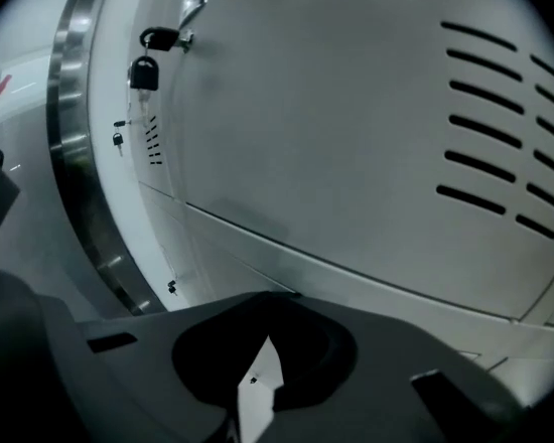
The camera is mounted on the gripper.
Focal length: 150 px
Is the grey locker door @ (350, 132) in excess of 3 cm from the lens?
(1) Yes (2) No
1

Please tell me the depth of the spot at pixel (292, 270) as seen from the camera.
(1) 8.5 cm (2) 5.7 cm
1

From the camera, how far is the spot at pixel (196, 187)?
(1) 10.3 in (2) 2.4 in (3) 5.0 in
3

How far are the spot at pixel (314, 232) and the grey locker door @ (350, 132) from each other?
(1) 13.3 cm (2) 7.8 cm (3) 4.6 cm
3

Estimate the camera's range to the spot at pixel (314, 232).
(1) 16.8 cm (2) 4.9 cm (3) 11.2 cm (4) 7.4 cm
4

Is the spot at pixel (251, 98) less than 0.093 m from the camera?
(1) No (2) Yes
2

